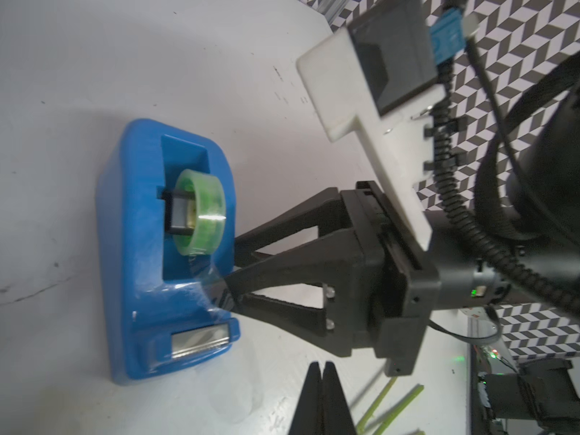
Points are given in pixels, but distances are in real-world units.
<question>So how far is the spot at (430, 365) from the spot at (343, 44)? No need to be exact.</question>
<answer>About 39cm, straight-line.</answer>
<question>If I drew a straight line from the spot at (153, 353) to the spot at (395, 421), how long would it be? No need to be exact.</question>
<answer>My estimate is 26cm.</answer>
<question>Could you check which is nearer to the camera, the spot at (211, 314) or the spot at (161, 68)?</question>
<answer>It looks like the spot at (211, 314) is nearer.</answer>
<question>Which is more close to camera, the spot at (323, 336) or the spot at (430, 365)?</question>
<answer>the spot at (323, 336)</answer>
